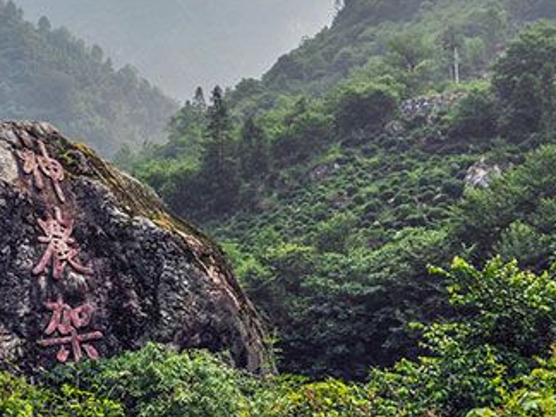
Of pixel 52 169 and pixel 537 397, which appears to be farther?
pixel 52 169

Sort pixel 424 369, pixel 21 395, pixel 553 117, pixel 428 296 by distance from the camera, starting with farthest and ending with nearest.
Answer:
pixel 553 117 > pixel 428 296 > pixel 21 395 > pixel 424 369

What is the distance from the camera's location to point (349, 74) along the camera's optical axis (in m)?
52.6

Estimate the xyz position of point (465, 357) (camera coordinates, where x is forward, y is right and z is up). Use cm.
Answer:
(819, 223, -176)

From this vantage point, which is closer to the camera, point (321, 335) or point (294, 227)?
point (321, 335)

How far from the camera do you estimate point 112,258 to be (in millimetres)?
13373

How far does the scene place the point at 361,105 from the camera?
37075 millimetres

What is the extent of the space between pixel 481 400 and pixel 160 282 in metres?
7.53

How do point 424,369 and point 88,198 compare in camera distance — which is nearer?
point 424,369

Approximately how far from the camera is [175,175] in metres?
34.5

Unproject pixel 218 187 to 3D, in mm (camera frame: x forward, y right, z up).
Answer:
(34090, -2891, 1052)

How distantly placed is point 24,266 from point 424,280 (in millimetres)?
10548

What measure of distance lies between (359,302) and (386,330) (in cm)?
111

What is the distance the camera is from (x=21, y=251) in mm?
12169

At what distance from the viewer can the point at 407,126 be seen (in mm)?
36149

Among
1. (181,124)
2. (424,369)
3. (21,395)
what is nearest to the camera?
(424,369)

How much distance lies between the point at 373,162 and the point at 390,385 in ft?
81.7

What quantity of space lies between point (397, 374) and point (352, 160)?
84.6 ft

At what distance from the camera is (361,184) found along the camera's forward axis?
31190 millimetres

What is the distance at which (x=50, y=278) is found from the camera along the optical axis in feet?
40.7

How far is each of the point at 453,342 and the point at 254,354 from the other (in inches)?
281

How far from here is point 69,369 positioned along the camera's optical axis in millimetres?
11693

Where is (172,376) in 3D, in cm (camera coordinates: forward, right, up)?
(1129, -167, -266)
